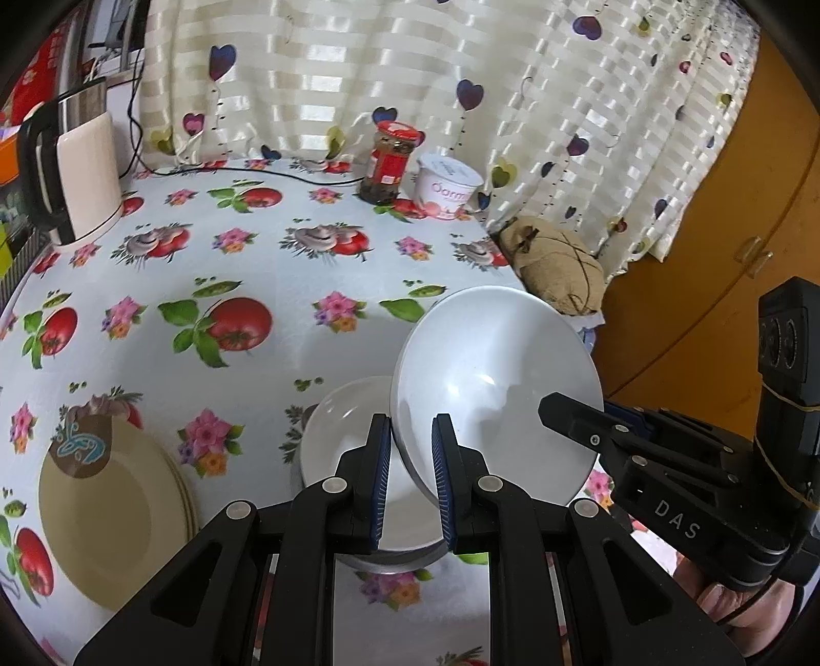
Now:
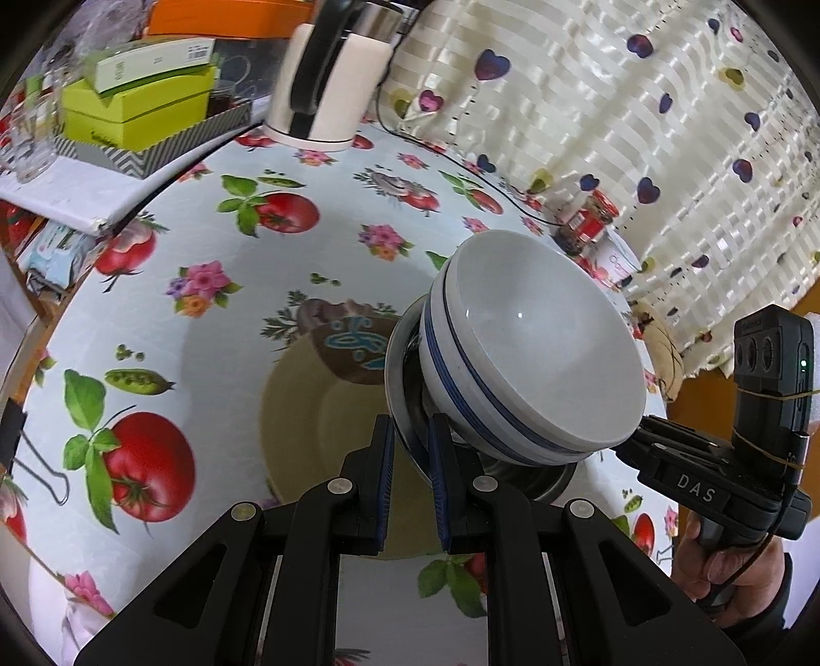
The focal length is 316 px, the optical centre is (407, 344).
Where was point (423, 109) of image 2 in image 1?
[191, 133]
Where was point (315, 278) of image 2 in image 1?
[72, 387]
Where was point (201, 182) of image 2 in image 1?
[13, 332]
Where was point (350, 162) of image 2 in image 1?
[113, 239]
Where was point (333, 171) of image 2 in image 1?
[96, 260]
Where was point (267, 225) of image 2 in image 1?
[46, 352]
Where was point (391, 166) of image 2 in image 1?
[153, 218]
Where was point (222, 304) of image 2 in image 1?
[31, 437]
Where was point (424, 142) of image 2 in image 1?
[203, 164]
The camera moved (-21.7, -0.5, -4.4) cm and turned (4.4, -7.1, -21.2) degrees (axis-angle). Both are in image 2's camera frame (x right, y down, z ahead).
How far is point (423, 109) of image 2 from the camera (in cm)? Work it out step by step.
Same point in image 1: (191, 133)
Lens distortion: too large to triangulate
Depth by eye ≈ 49.1 cm
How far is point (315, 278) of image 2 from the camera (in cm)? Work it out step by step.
Same point in image 1: (72, 387)
Lens distortion: too large to triangulate
Depth by eye ≈ 24.8 cm
